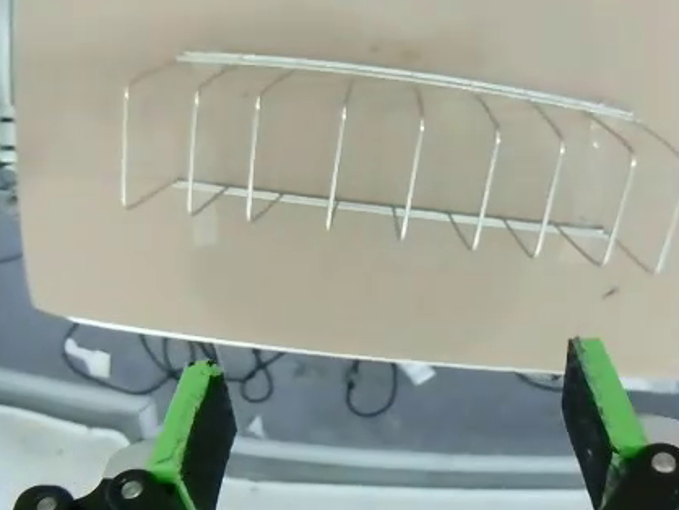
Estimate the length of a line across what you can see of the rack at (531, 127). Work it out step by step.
Physical span ≈ 10.9 cm
Opposite edges: (394, 233), (415, 72)
Span in pixels = sqrt((415 - 394)^2 + (233 - 72)^2) = 162 px
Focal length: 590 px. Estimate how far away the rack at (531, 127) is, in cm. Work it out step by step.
Depth = focal length * physical span / span in pixels = 590 * 10.9 / 162 = 39.7 cm
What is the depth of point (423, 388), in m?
1.556
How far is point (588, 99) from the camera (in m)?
0.376
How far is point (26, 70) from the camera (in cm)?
35.0
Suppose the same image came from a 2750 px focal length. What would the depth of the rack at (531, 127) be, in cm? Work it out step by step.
Depth = focal length * physical span / span in pixels = 2750 * 10.9 / 162 = 185.0 cm
